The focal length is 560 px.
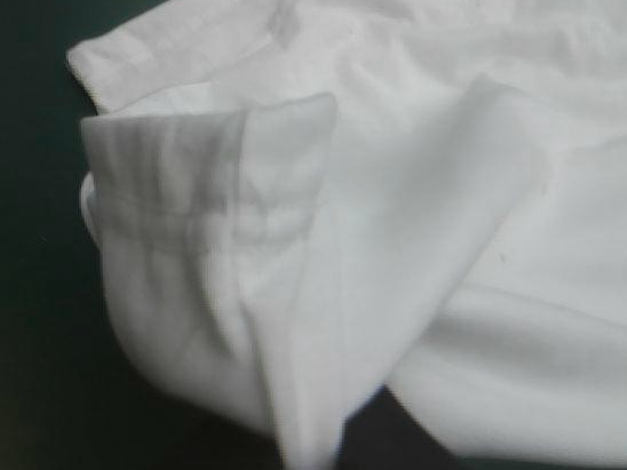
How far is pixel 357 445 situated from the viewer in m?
0.075

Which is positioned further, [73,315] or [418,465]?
[73,315]

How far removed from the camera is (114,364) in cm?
26.3

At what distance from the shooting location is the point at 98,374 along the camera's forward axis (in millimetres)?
261

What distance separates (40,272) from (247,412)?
0.217 metres

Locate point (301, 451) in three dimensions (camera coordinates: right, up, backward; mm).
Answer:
(-2, -31, -82)

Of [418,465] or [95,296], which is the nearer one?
[418,465]

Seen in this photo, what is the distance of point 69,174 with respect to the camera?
27.4 cm

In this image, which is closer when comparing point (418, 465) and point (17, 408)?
point (418, 465)

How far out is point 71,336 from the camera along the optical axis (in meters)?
0.262

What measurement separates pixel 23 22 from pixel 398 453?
298 mm

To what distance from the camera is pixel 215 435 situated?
78 mm

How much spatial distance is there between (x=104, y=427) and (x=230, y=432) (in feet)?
0.676

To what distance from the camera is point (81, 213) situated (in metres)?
0.272

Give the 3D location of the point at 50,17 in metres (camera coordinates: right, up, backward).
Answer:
(-0.135, 0.112, -0.288)

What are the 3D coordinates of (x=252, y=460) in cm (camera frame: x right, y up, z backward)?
(-0.8, -2.8, -7.1)

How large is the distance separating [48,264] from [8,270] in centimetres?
1.7

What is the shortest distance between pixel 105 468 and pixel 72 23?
21.7 centimetres

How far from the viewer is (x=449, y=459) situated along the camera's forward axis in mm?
72

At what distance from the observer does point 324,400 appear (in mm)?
88

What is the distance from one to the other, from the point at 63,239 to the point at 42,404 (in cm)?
7.4
